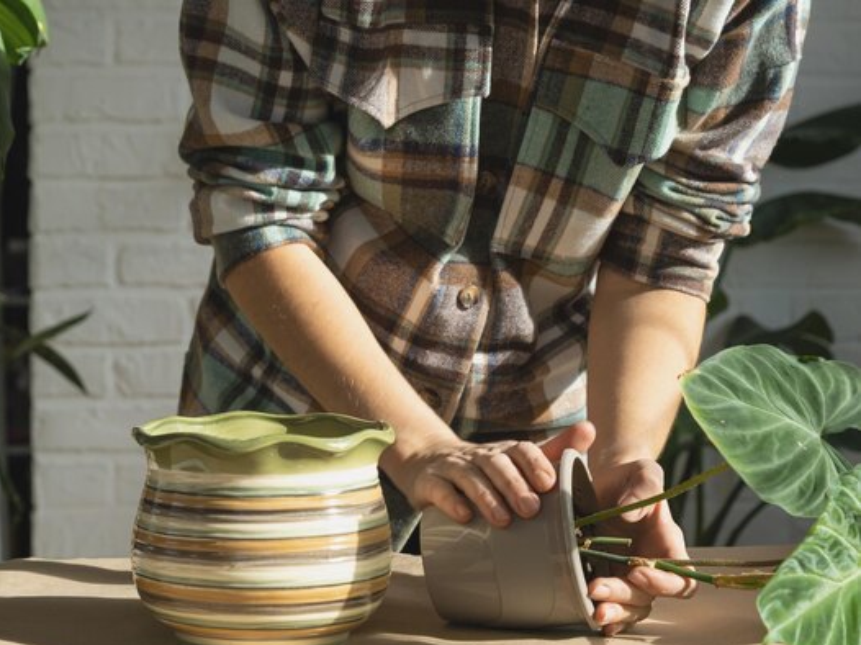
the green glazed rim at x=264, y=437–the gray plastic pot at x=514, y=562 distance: 0.7 ft
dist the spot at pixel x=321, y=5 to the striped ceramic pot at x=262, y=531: 2.3 ft
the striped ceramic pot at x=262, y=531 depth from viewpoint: 5.1 ft
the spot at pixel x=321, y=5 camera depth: 6.9 ft
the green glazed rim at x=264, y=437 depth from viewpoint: 5.1 ft
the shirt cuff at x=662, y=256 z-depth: 7.3 ft
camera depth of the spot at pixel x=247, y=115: 7.1 ft
